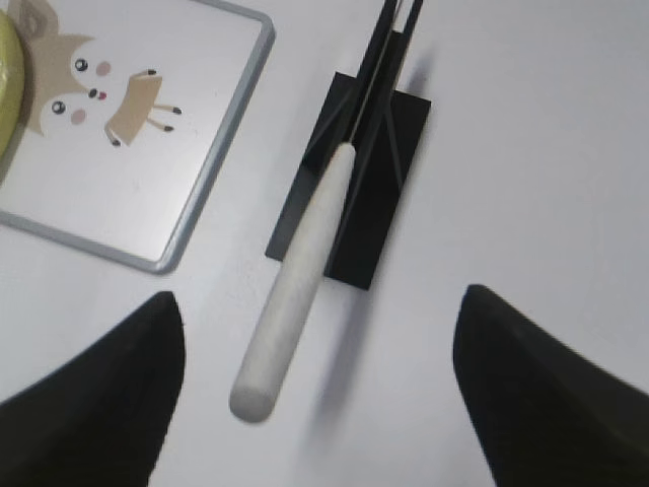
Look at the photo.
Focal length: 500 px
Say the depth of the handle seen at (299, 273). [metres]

0.202 metres

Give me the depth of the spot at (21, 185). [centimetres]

35.9 centimetres

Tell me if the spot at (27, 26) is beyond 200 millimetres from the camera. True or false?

true

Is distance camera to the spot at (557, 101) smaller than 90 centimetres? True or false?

true

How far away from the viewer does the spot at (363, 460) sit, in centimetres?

32.3 centimetres

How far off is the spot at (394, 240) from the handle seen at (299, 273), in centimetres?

16.6 centimetres

